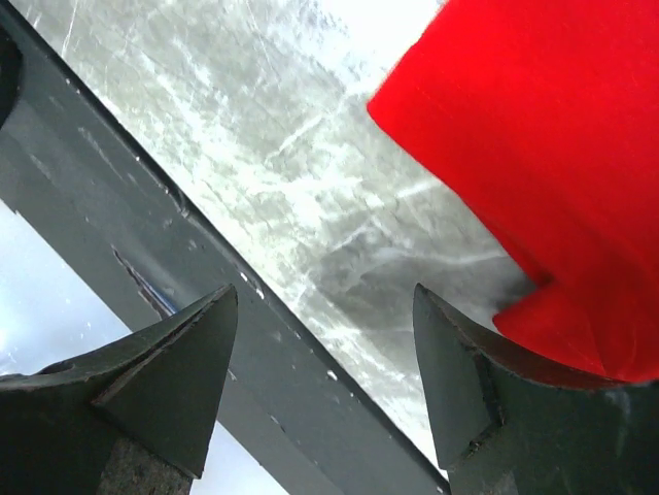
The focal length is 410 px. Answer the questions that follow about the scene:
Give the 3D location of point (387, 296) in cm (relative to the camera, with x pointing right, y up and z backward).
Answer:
(2.0, -2.0, -15.9)

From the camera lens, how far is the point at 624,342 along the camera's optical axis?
0.120 metres

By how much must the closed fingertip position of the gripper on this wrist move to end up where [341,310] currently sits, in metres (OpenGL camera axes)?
(0.007, -0.010, -0.025)

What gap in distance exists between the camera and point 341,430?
0.211 m

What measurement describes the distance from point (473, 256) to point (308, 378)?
0.112 meters

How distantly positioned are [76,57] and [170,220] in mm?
81

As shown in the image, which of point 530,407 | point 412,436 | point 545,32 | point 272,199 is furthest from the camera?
point 412,436

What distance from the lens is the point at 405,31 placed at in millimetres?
113

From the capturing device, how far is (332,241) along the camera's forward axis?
0.159 metres

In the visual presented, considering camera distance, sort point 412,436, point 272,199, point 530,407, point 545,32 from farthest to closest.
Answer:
point 412,436, point 272,199, point 545,32, point 530,407

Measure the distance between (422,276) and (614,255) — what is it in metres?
0.059

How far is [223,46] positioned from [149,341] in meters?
0.105

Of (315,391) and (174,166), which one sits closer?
(174,166)

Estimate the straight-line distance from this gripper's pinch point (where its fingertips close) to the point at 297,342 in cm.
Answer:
5.8

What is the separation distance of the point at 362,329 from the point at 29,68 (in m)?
0.201

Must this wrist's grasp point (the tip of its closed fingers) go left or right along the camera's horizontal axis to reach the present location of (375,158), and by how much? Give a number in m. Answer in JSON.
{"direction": "right", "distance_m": 0.018}

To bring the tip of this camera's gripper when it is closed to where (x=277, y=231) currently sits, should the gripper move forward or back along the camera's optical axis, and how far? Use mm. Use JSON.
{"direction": "forward", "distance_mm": 21}

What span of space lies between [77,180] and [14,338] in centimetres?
24.2

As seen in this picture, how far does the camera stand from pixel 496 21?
0.333ft

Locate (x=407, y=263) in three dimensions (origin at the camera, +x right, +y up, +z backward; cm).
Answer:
(2.5, -0.7, -14.8)

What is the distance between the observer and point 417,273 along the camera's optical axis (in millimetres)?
148

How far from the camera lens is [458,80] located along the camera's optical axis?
0.112 meters

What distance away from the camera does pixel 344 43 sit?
0.122m

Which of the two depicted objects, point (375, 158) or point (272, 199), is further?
point (272, 199)

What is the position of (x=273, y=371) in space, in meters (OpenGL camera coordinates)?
(-0.034, -0.066, -0.213)

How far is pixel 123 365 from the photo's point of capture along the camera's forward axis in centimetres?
7.5
